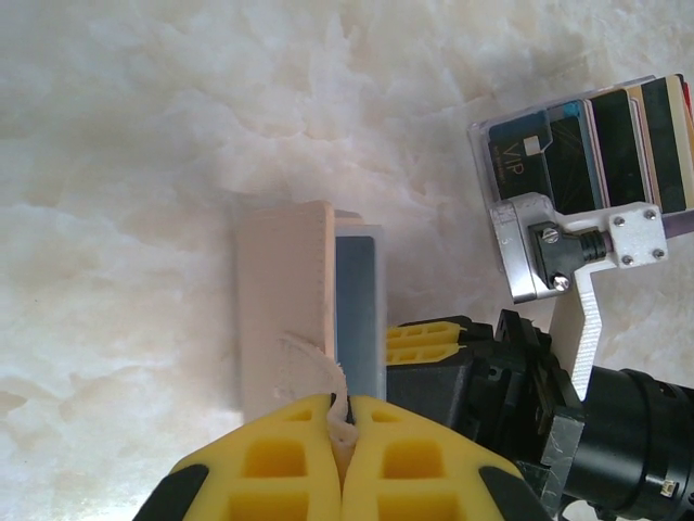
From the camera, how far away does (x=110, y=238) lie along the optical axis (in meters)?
0.182

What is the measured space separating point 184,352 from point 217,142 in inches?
3.94

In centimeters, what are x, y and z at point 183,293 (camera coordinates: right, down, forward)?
(-7.2, 1.4, 19.7)

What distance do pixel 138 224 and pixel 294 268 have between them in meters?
0.088

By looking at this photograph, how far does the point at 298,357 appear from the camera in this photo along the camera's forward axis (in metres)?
0.138

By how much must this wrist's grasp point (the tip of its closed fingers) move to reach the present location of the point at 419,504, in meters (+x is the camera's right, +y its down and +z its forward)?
(0.010, -0.001, -0.035)

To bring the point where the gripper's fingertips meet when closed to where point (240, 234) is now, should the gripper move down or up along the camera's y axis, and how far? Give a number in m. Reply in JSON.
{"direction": "up", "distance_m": 0.048}

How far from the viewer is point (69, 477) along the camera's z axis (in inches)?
6.85

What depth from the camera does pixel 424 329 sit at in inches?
8.60

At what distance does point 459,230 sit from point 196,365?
18.1 cm

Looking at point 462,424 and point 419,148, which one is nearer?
point 462,424

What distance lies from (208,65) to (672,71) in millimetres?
473

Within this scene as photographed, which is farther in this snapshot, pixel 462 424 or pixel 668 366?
pixel 668 366

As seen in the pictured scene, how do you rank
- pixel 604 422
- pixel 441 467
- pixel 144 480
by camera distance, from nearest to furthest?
pixel 441 467, pixel 604 422, pixel 144 480

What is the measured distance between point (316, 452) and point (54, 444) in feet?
0.521

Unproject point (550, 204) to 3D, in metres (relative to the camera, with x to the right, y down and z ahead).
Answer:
(0.080, -0.023, 0.162)

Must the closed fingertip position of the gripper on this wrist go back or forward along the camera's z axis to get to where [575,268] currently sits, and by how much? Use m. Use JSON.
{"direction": "forward", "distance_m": 0.062}

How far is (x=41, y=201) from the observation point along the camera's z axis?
0.170 m

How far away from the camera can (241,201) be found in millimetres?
210

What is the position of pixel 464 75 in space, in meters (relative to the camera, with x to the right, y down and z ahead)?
(0.084, -0.127, 0.285)

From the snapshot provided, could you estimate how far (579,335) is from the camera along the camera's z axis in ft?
0.518

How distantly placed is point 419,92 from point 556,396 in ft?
0.637

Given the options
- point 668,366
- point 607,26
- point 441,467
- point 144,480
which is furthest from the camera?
point 668,366

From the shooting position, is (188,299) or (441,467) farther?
(188,299)

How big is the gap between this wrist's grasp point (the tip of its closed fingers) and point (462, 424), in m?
0.100

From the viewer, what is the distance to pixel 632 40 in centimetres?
39.1

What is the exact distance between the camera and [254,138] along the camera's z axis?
21.3 centimetres
